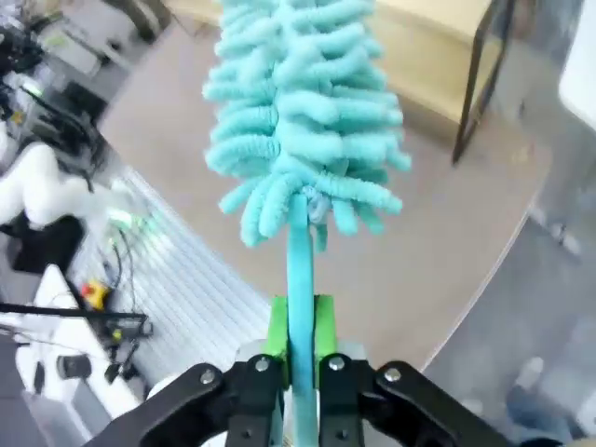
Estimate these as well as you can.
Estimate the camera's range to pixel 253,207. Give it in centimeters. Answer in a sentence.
The z-distance from the camera to pixel 253,207 is 12.0 centimeters.
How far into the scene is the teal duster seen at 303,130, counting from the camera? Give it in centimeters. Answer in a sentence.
In camera coordinates, the teal duster seen at 303,130 has a depth of 10.7 centimeters.
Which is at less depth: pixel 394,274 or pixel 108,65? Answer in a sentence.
Of pixel 394,274 and pixel 108,65, nearest the camera position is pixel 394,274.
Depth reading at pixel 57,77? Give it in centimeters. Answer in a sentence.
Along the camera's viewing axis, pixel 57,77 is 168.4 centimeters out.
